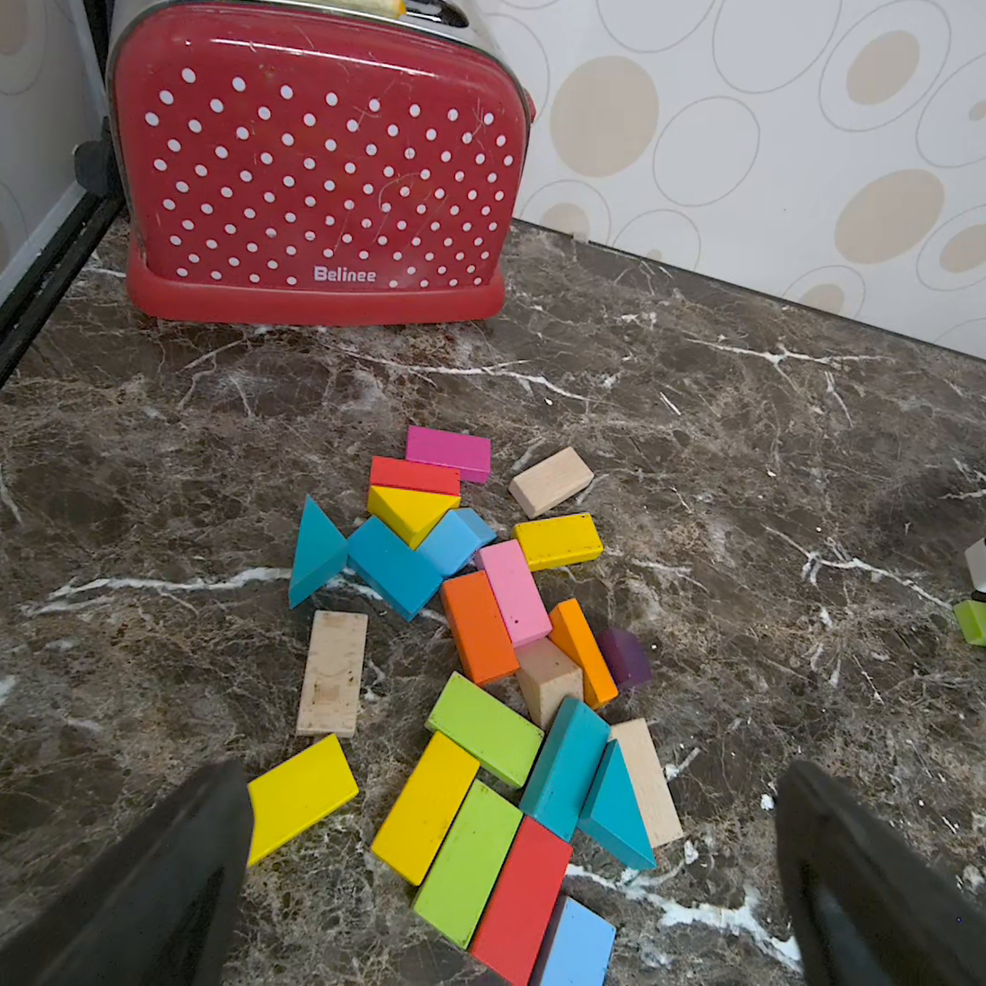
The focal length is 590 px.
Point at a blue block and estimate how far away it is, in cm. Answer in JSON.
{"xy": [399, 574], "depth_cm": 35.5}
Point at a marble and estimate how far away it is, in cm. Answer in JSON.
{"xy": [68, 649], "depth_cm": 29.9}
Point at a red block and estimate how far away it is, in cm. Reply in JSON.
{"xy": [533, 871], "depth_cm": 29.2}
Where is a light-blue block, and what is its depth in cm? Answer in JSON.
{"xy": [567, 762], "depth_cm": 31.7}
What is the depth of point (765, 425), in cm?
54.7
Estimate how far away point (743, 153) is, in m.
0.594
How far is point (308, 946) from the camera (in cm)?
26.4
